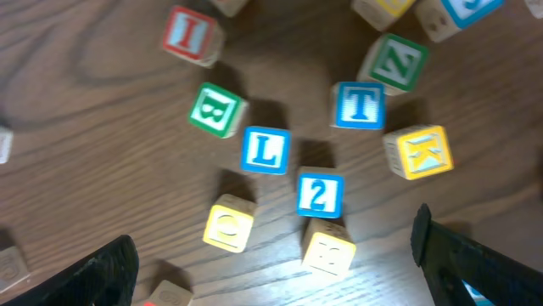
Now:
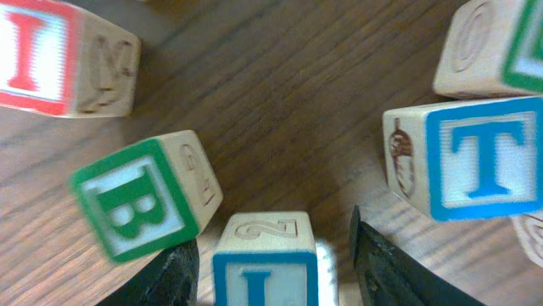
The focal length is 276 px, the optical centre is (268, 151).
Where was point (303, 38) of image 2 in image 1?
[301, 47]
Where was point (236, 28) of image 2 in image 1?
[271, 37]
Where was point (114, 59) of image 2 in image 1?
[216, 41]
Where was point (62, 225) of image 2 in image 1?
[167, 118]
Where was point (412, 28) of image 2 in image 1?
[351, 51]
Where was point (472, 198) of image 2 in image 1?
[353, 119]
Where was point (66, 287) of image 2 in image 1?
[162, 151]
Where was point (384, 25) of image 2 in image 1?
[339, 47]
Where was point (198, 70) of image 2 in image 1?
[249, 53]
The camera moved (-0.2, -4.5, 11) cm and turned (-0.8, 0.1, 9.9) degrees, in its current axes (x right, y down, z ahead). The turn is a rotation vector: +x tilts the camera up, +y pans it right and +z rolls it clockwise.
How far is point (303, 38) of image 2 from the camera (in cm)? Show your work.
Same point in image 1: (301, 47)
Lens distortion: small
Corrected for the turn = (301, 47) rotated by (0.8, -0.1, -9.9) degrees = (282, 38)
Parallax in x = 282 - 303 = -21 px
Pixels from centre = 282 - 268 = 14 px
Depth = (focal length · move right - pixels from centre · move ahead) / parallax = (276 · (-0.2) - 14 · 11) / (-21) = (-55.2 - 154) / (-21) = -209.2 / (-21) = 10.0 cm
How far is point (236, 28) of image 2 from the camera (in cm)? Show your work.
Same point in image 1: (271, 37)
Lens distortion: small
Corrected for the turn = (271, 37) rotated by (0.8, -0.1, -9.9) degrees = (250, 34)
Parallax in x = 250 - 236 = 14 px
Pixels from centre = 250 - 268 = -18 px
Depth = (focal length · move right - pixels from centre · move ahead) / parallax = (276 · (-0.2) - (-18) · 11) / 14 = (-55.2 - (-198)) / 14 = 142.8 / 14 = 10.2 cm
